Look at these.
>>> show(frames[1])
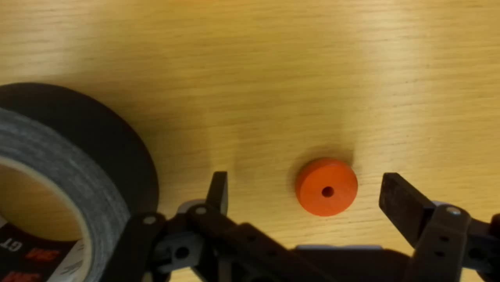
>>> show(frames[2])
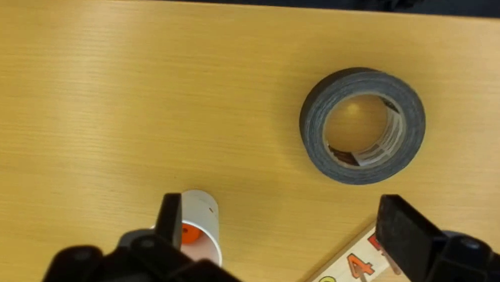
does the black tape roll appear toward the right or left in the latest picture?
right

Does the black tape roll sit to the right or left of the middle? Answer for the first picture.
left

